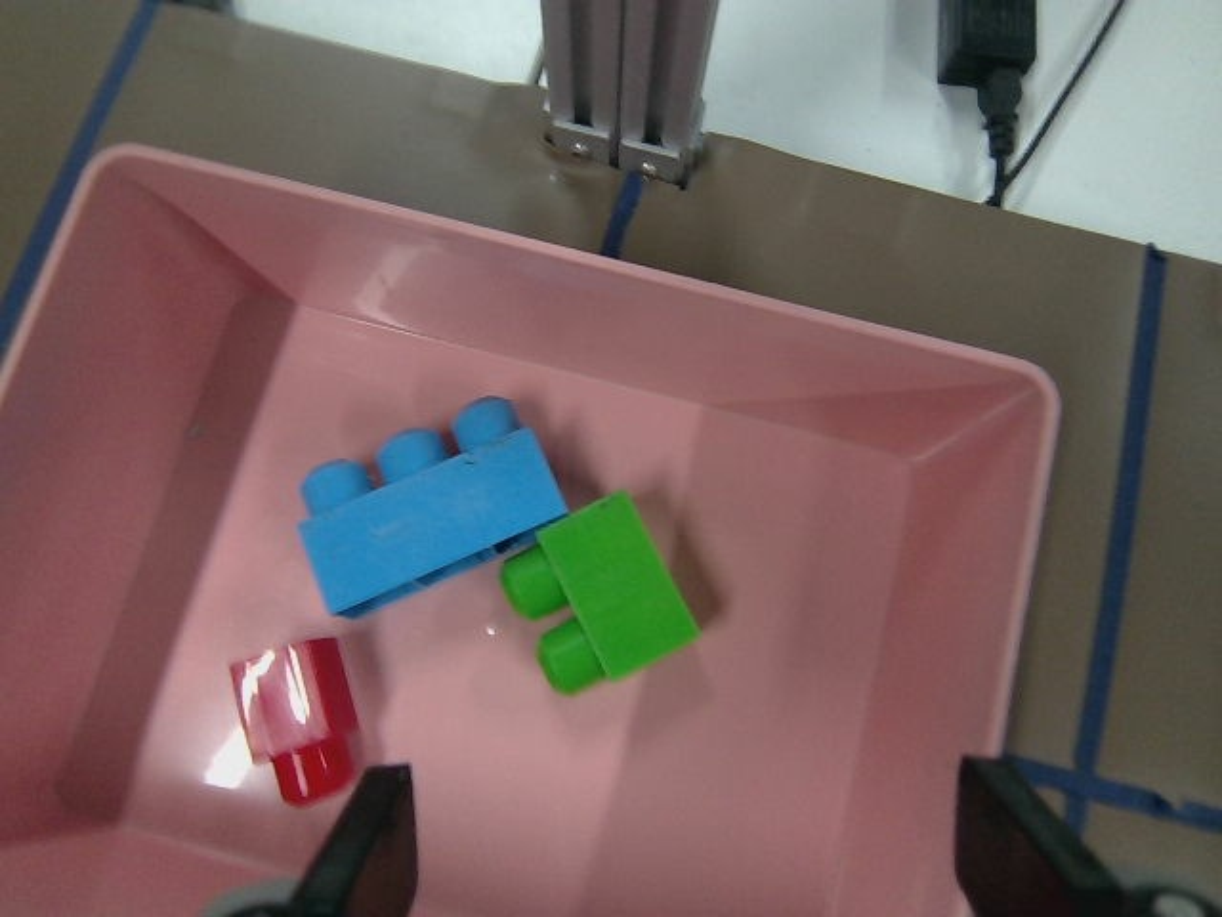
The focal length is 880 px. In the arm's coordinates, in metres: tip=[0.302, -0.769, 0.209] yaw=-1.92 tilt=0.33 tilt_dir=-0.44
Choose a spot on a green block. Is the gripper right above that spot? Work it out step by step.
Green block: at (596, 564)
Spot straight below the gripper: (633, 721)
Gap right in the picture ≈ -0.015 m
Gap up in the picture ≈ 0.058 m
Picture right, in the arm's axes = (cos(yaw), sin(yaw)) = (cos(-1.92), sin(-1.92)) = (-0.342, -0.940)
Picture up, in the arm's axes = (-sin(yaw), cos(yaw)) = (0.940, -0.342)
Move = gap right · picture right + gap up · picture up = -0.015 · (-0.342, -0.940) + 0.058 · (0.940, -0.342) = (0.060, -0.006) m
Target = tip + move = (0.302, -0.769) + (0.060, -0.006) = (0.362, -0.775) m
Distance to move = √(0.060² + (-0.006)²) = 0.060 m
Lined up (within 0.02 m)? 0.060 ≥ 0.02, so no
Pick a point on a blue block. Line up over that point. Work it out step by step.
Blue block: at (443, 514)
Spot straight below the gripper: (633, 721)
Gap right in the picture ≈ -0.072 m
Gap up in the picture ≈ 0.077 m
Picture right, in the arm's axes = (cos(yaw), sin(yaw)) = (cos(-1.92), sin(-1.92)) = (-0.342, -0.940)
Picture up, in the arm's axes = (-sin(yaw), cos(yaw)) = (0.940, -0.342)
Move = gap right · picture right + gap up · picture up = -0.072 · (-0.342, -0.940) + 0.077 · (0.940, -0.342) = (0.097, 0.041) m
Target = tip + move = (0.302, -0.769) + (0.097, 0.041) = (0.399, -0.728) m
Distance to move = √(0.097² + 0.041²) = 0.105 m
Lined up to begin with (within 0.02 m)? 0.105 ≥ 0.02, so no
